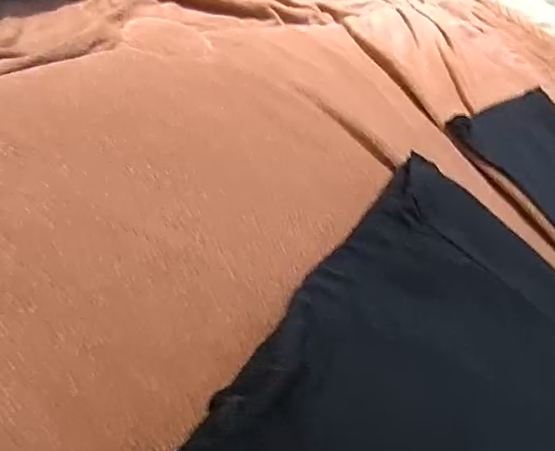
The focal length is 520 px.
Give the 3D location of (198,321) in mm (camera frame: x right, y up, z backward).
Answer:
(-24, -28, -152)

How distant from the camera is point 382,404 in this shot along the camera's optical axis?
154mm

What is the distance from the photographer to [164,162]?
20.0 centimetres

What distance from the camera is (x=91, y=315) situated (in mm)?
139

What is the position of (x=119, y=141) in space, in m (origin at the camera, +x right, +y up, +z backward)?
(-0.061, 0.036, -0.199)

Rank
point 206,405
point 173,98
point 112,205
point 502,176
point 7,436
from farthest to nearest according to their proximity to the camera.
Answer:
1. point 502,176
2. point 173,98
3. point 112,205
4. point 206,405
5. point 7,436

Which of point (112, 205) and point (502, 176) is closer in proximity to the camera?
point (112, 205)

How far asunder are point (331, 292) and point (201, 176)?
0.224ft

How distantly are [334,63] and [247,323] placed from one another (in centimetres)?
25.0

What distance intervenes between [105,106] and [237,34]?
144 millimetres

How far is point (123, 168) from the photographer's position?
0.188 m

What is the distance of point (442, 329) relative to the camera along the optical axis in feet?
0.622

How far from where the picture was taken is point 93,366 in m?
0.128

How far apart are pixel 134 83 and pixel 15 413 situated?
0.553 feet

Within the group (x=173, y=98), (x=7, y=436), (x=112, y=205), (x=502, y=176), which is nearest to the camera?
(x=7, y=436)

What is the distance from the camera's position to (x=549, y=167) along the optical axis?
0.390 m

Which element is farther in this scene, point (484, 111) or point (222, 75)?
point (484, 111)

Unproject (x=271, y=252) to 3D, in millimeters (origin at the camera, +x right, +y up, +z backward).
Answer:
(-2, -10, -188)

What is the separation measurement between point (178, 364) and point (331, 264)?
0.253ft

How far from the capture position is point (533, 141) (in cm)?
41.7

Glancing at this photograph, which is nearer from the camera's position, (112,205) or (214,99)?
(112,205)

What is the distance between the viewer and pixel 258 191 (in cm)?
21.1

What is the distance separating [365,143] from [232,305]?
0.152 m
